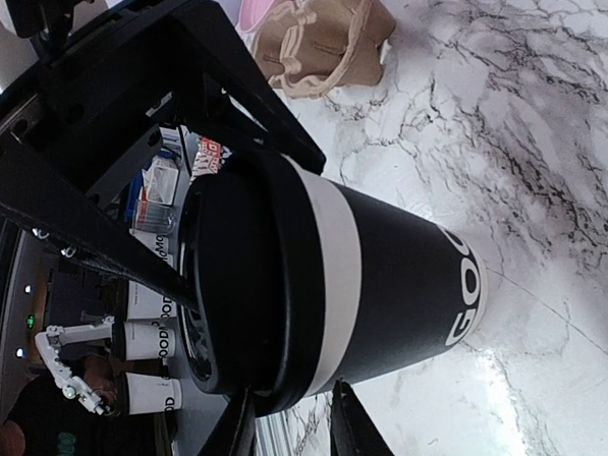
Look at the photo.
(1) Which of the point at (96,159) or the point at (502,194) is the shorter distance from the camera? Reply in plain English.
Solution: The point at (96,159) is nearer the lens.
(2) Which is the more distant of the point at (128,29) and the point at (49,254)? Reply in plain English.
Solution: The point at (49,254) lies farther out.
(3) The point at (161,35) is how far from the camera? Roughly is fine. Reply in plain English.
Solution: The camera is 4 inches from the point at (161,35).
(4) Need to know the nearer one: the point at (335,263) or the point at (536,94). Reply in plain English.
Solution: Going with the point at (335,263).
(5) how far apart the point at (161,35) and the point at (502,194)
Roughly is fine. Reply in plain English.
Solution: Around 6 inches, point to point.
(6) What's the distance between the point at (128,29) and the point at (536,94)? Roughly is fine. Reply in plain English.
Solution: They're about 7 inches apart.
